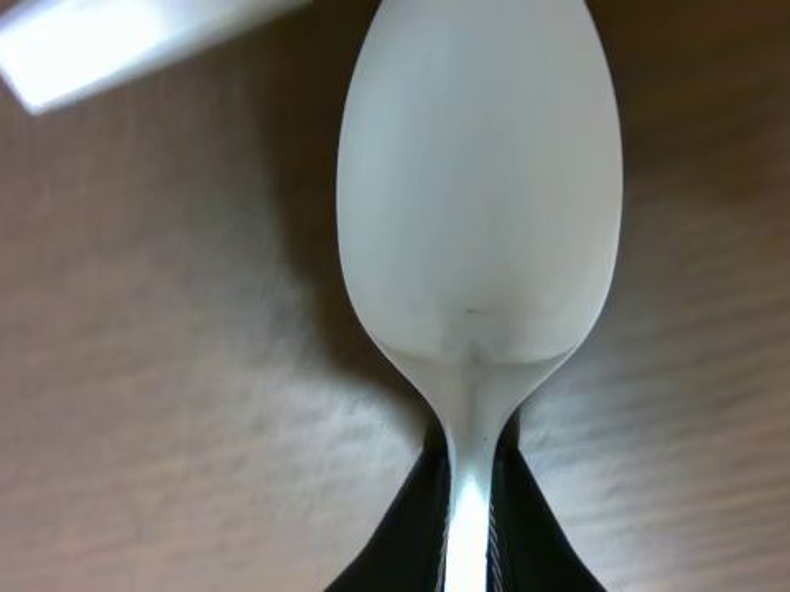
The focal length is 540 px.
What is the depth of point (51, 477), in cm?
10.0
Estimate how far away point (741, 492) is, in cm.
9.8
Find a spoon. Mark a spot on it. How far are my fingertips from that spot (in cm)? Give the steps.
Where the fingertips would meet: pixel (464, 489), depth ~ 9.5 cm
Spoon: pixel (479, 188), depth ~ 6.7 cm
Ahead = object depth - fingertip depth = 6.7 - 9.5 = -2.8 cm
Right of the fingertips ~ 0.2 cm
Down from the fingertips ~ -4.8 cm
Distance = sqrt(ahead**2 + right**2 + down**2) = sqrt((-2.8)**2 + 0.2**2 + (-4.8)**2) = 5.6 cm
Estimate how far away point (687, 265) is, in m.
0.077
